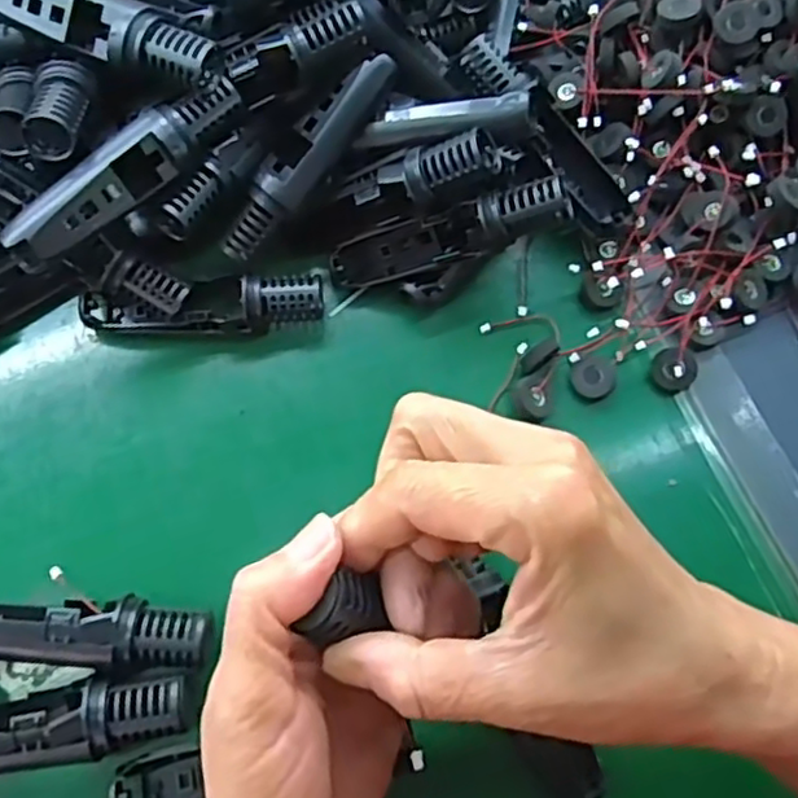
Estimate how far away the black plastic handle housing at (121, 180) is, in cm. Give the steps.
Edges: (10, 249), (232, 83)
Actual size ~ 12.2 cm
Size in pixels = sqrt((232 - 10)**2 + (249 - 83)**2) = 277 px
Focal length ~ 790 px
Depth = focal length * actual size / size in pixels = 790 * 12.2 / 277 = 34.8 cm
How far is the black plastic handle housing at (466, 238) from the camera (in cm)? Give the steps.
Edges: (331, 277), (570, 200)
Actual size ~ 12.3 cm
Size in pixels = sqrt((570 - 331)**2 + (277 - 200)**2) = 251 px
Depth = focal length * actual size / size in pixels = 790 * 12.3 / 251 = 38.7 cm
